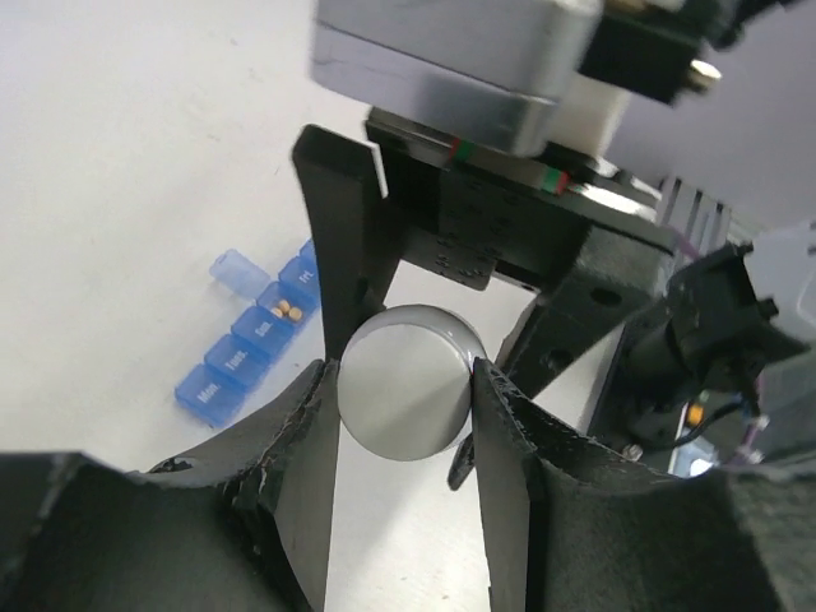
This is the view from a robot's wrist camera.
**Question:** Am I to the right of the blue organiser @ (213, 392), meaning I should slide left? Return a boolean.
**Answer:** True

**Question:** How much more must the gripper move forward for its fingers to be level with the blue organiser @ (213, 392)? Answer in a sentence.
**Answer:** The forward distance from the fingertips along the tool axis to the blue organiser @ (213, 392) is 86 millimetres.

